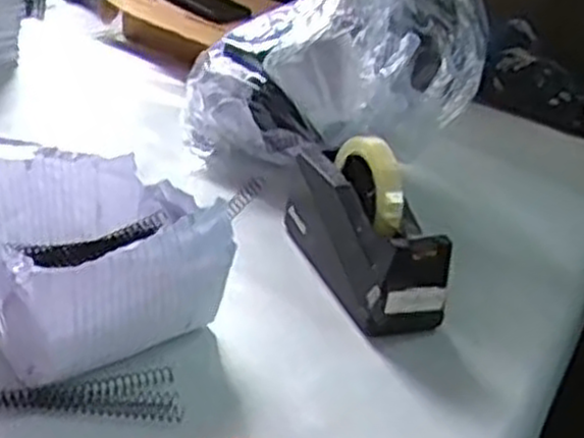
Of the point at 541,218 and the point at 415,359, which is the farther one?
the point at 541,218

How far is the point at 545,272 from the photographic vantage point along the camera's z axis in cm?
89.2

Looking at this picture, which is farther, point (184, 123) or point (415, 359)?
point (184, 123)

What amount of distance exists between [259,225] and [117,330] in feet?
1.002

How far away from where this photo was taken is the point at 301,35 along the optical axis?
0.927 meters

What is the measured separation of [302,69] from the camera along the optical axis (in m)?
0.919

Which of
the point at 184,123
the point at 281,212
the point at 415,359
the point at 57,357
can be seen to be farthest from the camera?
the point at 184,123

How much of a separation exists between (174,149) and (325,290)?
1.091 feet

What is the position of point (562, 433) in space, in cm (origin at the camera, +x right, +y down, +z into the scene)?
(52.3, 41.9, 161.7)

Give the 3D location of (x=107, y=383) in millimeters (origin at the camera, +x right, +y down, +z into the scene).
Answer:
(-141, 126, 609)

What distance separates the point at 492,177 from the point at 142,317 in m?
0.631

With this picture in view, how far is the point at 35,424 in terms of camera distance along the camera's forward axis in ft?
1.856

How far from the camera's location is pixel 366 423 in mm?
640

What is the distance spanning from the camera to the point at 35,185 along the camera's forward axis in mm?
683

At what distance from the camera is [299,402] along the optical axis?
637 millimetres

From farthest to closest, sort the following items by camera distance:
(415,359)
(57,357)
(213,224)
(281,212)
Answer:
(281,212)
(415,359)
(213,224)
(57,357)

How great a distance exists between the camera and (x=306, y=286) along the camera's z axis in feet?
2.581

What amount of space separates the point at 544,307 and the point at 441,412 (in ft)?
0.798

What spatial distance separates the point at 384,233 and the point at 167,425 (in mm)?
268

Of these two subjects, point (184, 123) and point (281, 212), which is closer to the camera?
point (281, 212)

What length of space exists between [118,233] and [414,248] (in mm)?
263

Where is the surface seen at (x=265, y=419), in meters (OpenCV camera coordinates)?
(-0.020, 0.155, 0.621)

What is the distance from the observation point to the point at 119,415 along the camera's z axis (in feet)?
1.936
